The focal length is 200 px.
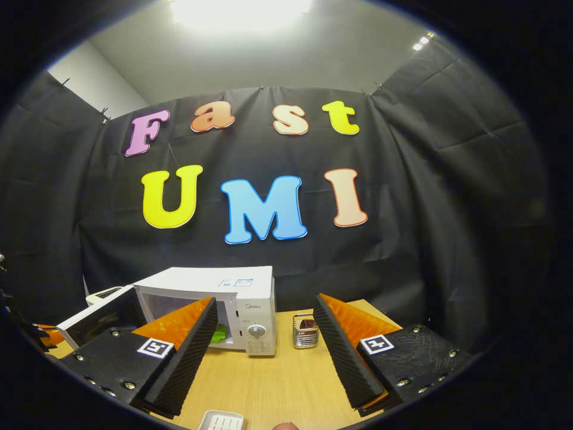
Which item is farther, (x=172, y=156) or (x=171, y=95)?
(x=171, y=95)

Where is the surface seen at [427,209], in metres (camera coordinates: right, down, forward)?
(0.657, -0.031, 0.719)

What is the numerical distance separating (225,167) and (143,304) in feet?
2.296

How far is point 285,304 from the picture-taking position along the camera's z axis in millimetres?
746

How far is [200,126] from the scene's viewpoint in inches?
32.42

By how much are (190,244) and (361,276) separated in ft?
2.546

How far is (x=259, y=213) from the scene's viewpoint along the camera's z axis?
2.609 feet

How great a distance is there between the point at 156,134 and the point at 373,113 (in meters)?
1.269

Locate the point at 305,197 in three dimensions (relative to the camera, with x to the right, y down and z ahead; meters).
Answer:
(0.086, -0.084, 0.832)

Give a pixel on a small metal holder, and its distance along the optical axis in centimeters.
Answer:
(304, 332), 44.1 centimeters

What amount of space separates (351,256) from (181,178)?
2.842 ft

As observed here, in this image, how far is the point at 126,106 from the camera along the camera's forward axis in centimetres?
128.5

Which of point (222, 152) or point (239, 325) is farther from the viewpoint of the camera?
point (222, 152)

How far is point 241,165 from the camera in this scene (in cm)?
81.9

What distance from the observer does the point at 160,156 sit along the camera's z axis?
766 mm

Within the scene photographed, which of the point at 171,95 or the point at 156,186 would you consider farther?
the point at 171,95

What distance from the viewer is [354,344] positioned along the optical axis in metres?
0.075

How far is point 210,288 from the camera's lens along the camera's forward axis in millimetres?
432
